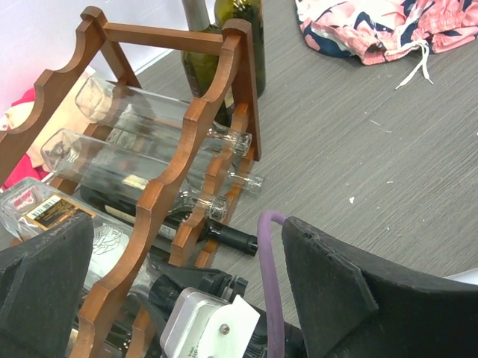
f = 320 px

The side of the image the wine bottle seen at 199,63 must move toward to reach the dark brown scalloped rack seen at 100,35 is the left.
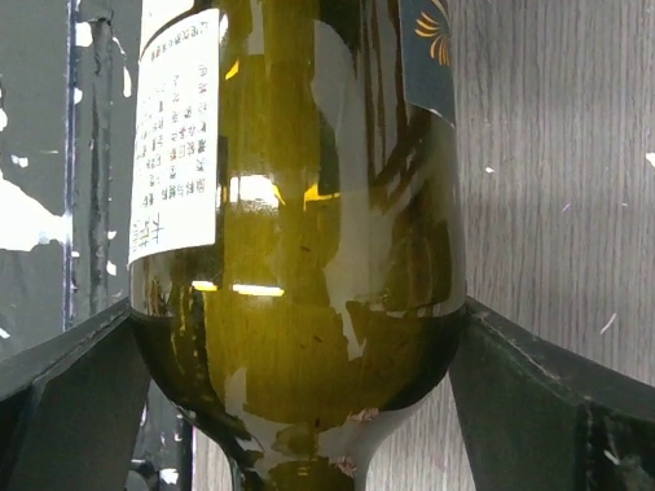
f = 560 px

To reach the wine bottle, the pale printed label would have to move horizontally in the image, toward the right.
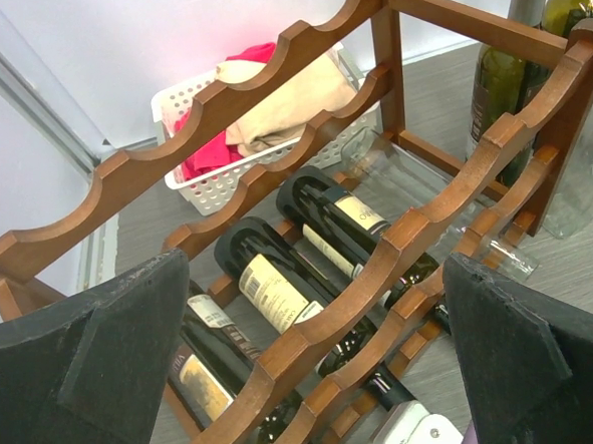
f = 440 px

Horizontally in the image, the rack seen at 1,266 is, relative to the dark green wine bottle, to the left.
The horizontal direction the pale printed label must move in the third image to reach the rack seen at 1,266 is left.
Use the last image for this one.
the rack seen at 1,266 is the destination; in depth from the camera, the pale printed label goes closer
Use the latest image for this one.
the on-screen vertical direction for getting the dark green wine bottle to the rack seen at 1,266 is up
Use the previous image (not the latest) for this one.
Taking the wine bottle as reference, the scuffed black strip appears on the left side in the photo.
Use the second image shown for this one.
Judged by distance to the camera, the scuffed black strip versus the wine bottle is farther.
